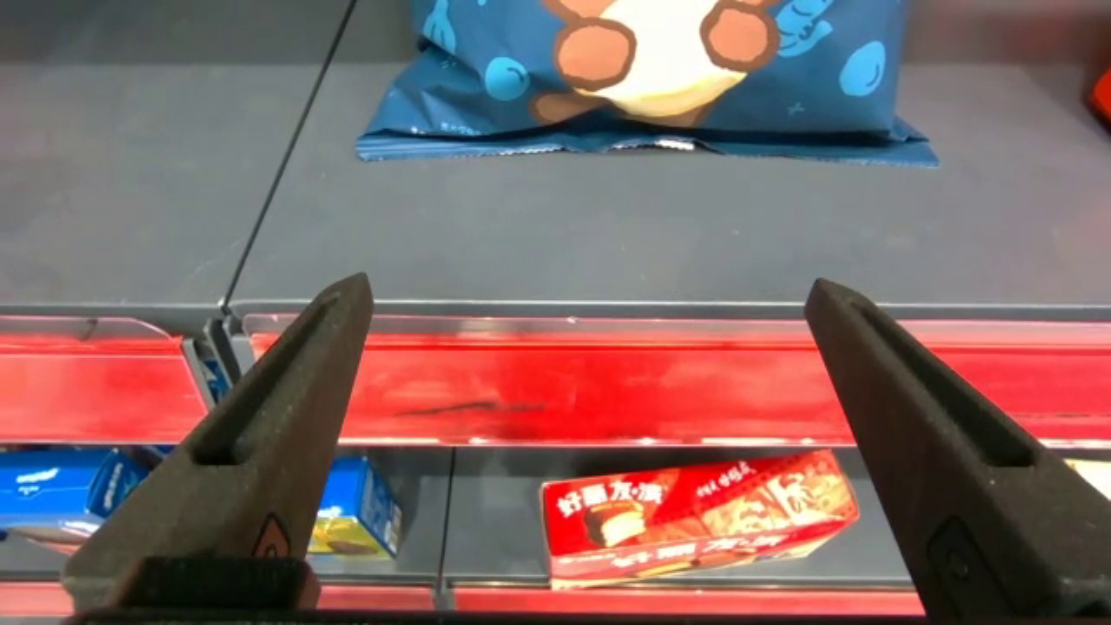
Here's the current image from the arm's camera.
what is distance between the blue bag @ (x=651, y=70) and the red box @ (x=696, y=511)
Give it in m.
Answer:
0.352
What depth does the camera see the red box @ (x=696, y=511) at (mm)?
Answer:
433
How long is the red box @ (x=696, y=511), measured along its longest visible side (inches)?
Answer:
9.5
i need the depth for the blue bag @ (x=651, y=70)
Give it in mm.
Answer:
178
